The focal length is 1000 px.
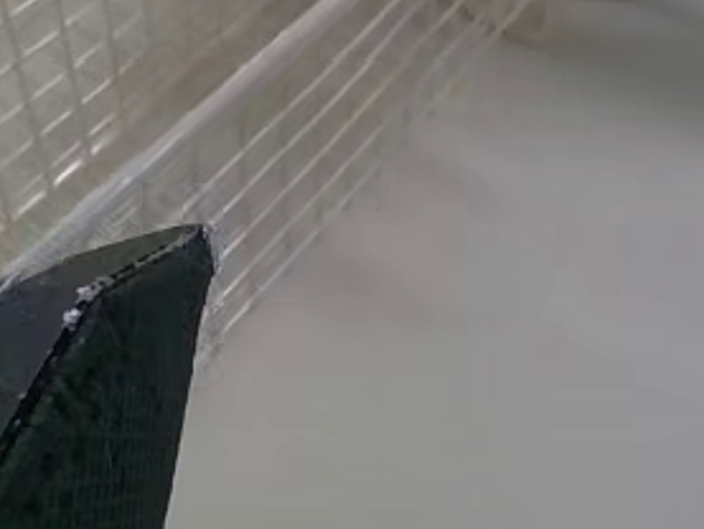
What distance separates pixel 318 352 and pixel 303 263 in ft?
0.094

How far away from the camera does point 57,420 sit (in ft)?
0.226

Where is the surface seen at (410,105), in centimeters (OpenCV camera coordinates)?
(1.9, -5.1, 31.7)

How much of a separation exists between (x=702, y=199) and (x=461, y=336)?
0.091 meters

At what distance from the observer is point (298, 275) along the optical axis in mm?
281

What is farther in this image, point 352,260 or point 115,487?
point 352,260

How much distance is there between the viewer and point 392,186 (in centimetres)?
30.0

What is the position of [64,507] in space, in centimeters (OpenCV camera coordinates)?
(-1.9, 1.6, 7.0)

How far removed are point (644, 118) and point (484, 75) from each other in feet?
0.179

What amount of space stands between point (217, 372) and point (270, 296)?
0.026 metres

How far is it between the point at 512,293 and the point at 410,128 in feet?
0.216

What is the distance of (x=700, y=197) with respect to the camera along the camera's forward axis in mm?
299

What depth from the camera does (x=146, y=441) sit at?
0.274 feet

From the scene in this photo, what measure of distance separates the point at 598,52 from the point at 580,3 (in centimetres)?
2.5

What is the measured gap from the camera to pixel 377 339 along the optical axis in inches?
10.62

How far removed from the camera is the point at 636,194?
0.300 meters

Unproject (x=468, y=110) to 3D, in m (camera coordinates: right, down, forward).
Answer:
(0.037, -0.050, 0.317)

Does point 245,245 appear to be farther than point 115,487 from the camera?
Yes

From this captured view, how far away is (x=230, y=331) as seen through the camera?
270 millimetres

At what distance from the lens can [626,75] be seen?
1.078 feet
